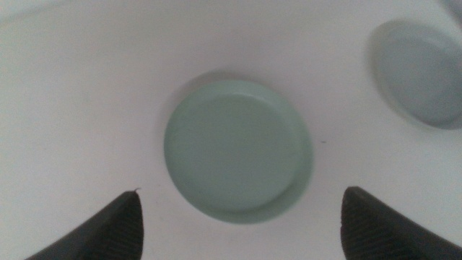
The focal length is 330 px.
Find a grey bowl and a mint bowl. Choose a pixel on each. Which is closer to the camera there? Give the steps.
Grey bowl: at (423, 68), depth ≈ 52.7 cm
Mint bowl: at (238, 150), depth ≈ 41.1 cm
Compare the depths: 41.1 < 52.7
Answer: mint bowl
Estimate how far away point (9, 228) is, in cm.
34.2
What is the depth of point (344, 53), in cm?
51.3
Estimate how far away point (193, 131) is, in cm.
41.0
